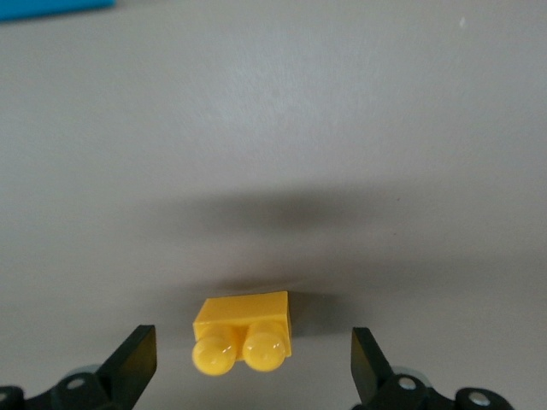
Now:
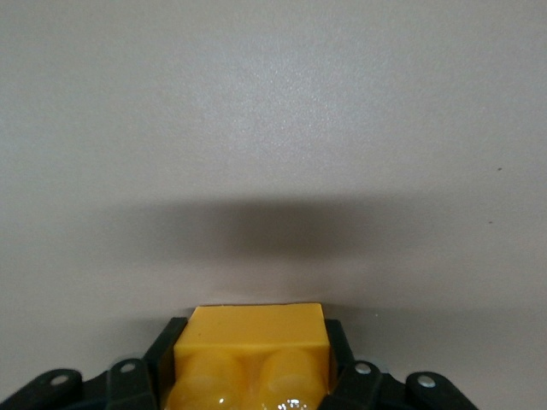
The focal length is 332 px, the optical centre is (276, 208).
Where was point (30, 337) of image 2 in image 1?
[98, 315]
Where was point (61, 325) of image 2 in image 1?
[118, 306]
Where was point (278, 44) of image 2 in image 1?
[248, 125]
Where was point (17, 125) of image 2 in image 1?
[85, 181]
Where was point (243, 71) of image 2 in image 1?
[227, 142]
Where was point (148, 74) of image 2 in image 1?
[167, 146]
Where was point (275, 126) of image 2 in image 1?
[249, 176]
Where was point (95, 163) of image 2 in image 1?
[135, 203]
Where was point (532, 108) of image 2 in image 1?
[411, 159]
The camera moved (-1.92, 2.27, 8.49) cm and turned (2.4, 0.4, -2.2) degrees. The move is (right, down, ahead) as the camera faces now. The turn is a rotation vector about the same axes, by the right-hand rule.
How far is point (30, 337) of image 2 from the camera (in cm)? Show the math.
Match in image 1: (98, 315)
Lens distortion: small
With the camera's turn undone = (98, 315) rotated by (-2.4, -0.4, 2.2) degrees = (88, 324)
Disparity in x = 88 - 30 = 58 px
Pixels from centre = 88 - 276 = -188 px
Depth = (focal length * move right - pixels from centre * move ahead) / disparity = (332 * (-1.92) - (-188) * 8.49) / 58 = (-637.44 - (-1596.12)) / 58 = 958.68 / 58 = 16.5 cm
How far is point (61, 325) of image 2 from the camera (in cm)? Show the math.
Match in image 1: (118, 306)
Lens distortion: small
With the camera's turn undone = (118, 306) rotated by (-2.4, -0.4, 2.2) degrees = (109, 315)
Disparity in x = 109 - 61 = 48 px
Pixels from centre = 109 - 276 = -167 px
Depth = (focal length * move right - pixels from centre * move ahead) / disparity = (332 * (-1.92) - (-167) * 8.49) / 48 = (-637.44 - (-1417.83)) / 48 = 780.39 / 48 = 16.3 cm
